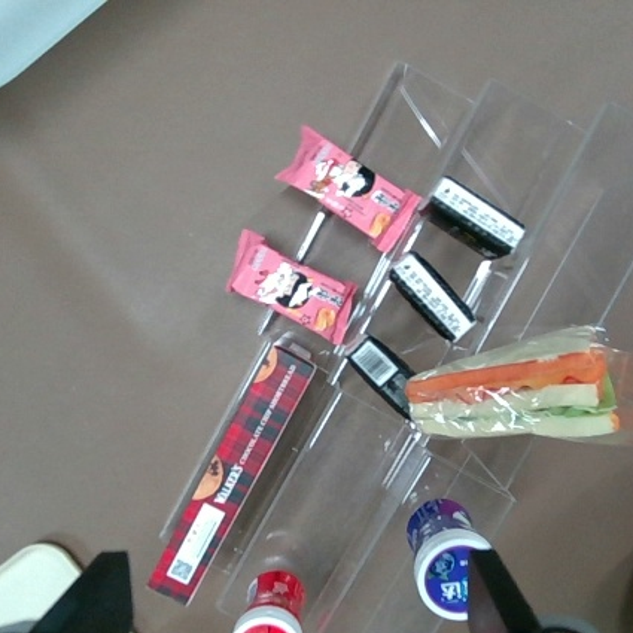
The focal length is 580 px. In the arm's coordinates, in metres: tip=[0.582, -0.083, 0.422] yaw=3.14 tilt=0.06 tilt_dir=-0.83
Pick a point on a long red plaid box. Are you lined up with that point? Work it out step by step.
Long red plaid box: at (239, 463)
Going straight down, the gripper lands at: (349, 376)
Error right in the picture ≈ -0.092 m
Error up in the picture ≈ -0.061 m
Picture right, in the arm's axes = (cos(yaw), sin(yaw)) = (cos(3.14), sin(3.14)) = (-1.000, 0.002)
Picture up, in the arm's axes = (-sin(yaw), cos(yaw)) = (-0.002, -1.000)
Move = error right × picture right + error up × picture up = -0.092 × (-1.000, 0.002) + (-0.061) × (-0.002, -1.000) = (0.092, 0.061) m
Goal = tip + move = (0.582, -0.083) + (0.092, 0.061) = (0.674, -0.022) m
Length of the move = √(0.092² + 0.061²) = 0.110 m
Lined up (within 0.02 m)? 0.110 ≥ 0.02, so no
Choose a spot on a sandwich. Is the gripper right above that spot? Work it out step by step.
Sandwich: at (519, 395)
Going straight down, the gripper lands at: (349, 376)
Error right in the picture ≈ 0.113 m
Error up in the picture ≈ 0.009 m (measured in the arm's xy plane; from this camera angle, the point appears below the landing spot)
Picture right, in the arm's axes = (cos(yaw), sin(yaw)) = (cos(3.14), sin(3.14)) = (-1.000, 0.002)
Picture up, in the arm's axes = (-sin(yaw), cos(yaw)) = (-0.002, -1.000)
Move = error right × picture right + error up × picture up = 0.113 × (-1.000, 0.002) + 0.009 × (-0.002, -1.000) = (-0.113, -0.009) m
Goal = tip + move = (0.582, -0.083) + (-0.113, -0.009) = (0.469, -0.092) m
Length of the move = √((-0.113)² + (-0.009)²) = 0.113 m
Lined up (within 0.02 m)? 0.113 ≥ 0.02, so no
